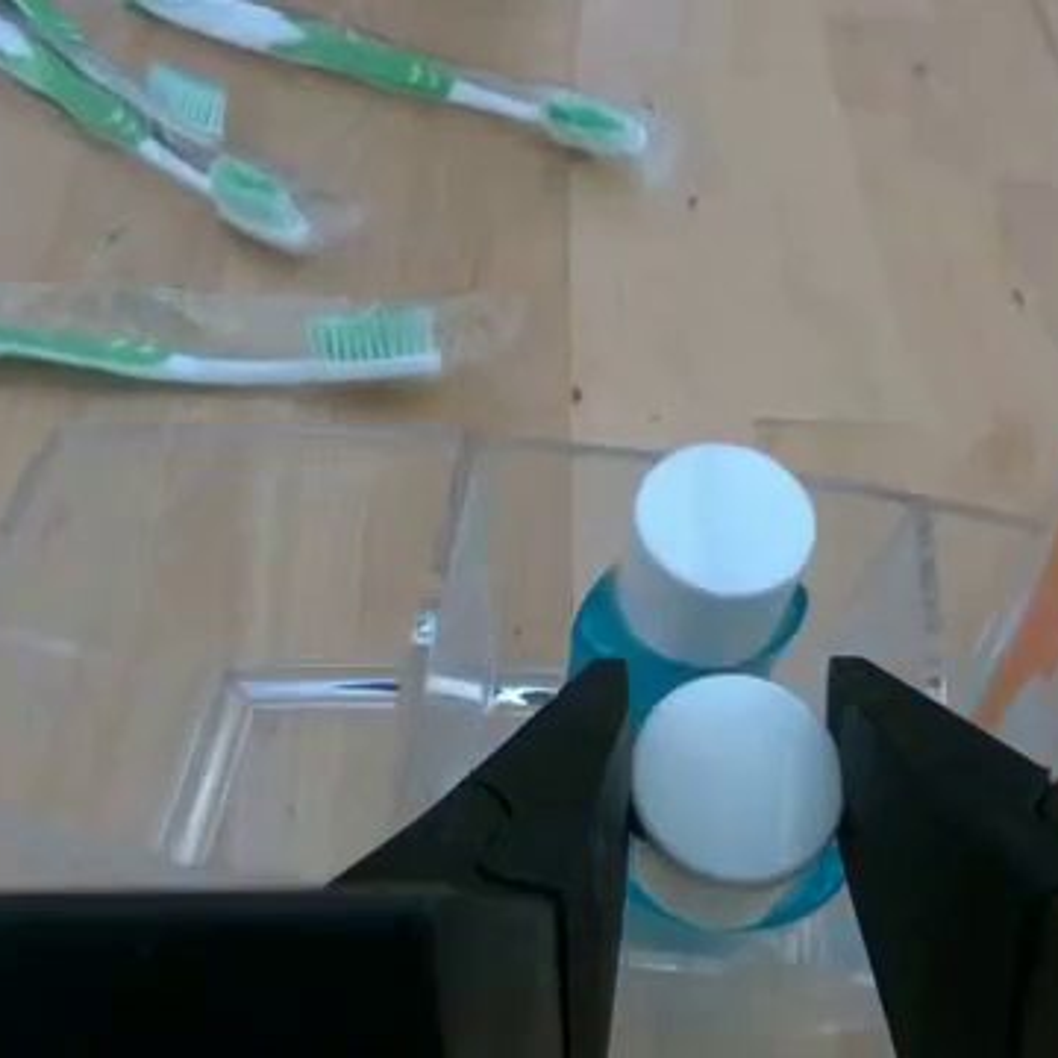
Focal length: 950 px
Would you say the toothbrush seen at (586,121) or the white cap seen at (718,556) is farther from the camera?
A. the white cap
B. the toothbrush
B
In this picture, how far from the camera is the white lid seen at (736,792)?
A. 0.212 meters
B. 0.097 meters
B
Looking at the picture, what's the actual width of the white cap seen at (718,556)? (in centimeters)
2.0 centimeters.
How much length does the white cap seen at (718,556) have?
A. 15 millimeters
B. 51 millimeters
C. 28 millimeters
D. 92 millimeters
C
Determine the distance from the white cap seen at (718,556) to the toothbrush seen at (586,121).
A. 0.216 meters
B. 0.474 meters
A
